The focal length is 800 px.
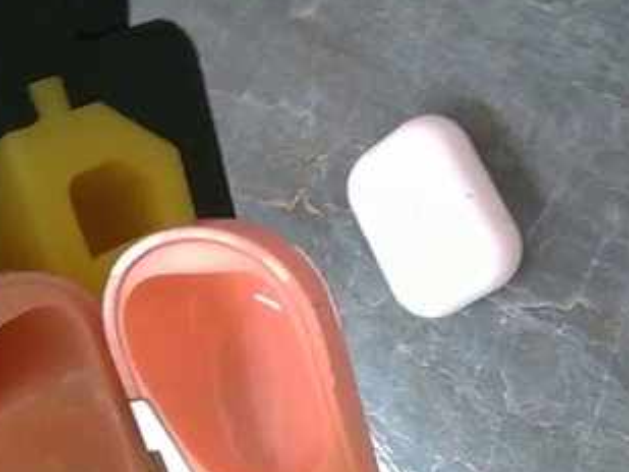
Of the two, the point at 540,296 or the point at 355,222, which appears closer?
the point at 540,296

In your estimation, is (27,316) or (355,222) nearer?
(27,316)

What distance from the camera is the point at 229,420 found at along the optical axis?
8.3cm

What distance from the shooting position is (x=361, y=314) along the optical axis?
0.274 meters

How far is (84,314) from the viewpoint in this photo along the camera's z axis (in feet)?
0.268

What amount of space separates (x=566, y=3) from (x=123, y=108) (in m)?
0.185

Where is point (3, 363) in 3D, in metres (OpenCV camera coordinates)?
(-0.030, 0.012, 0.079)

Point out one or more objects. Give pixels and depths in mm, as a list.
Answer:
- hinged lid (226, 361): 81 mm
- closed white case (434, 214): 240 mm

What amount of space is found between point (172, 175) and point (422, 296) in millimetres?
154

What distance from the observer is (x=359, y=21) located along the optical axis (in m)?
0.279

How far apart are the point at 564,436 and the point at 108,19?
192 mm

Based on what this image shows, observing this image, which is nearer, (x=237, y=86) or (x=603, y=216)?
(x=603, y=216)

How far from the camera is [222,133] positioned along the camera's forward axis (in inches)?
12.19

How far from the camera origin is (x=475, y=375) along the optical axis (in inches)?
9.87

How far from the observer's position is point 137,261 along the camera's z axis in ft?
0.247

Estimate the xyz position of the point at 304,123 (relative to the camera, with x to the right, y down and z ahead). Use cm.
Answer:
(-0.3, -4.0, 29.0)

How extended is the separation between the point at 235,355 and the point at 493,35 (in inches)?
7.81

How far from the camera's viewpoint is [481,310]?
0.251 m
